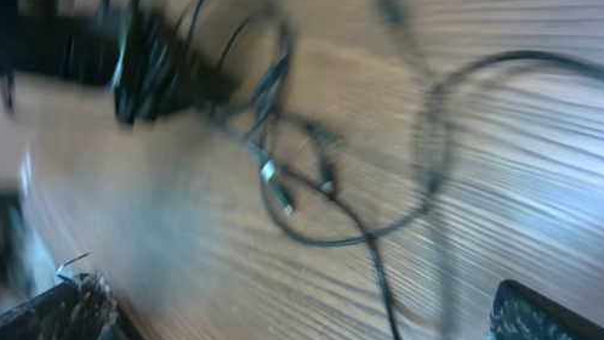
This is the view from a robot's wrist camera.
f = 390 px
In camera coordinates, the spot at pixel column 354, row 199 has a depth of 0.299 metres.
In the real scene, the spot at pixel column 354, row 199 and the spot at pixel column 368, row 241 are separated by 0.032 metres, point to point.
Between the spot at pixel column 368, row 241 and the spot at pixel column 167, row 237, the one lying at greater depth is the spot at pixel column 167, row 237.
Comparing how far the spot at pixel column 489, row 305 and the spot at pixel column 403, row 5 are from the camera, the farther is the spot at pixel column 403, row 5.
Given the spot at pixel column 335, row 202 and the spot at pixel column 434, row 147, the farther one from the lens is the spot at pixel column 335, row 202.
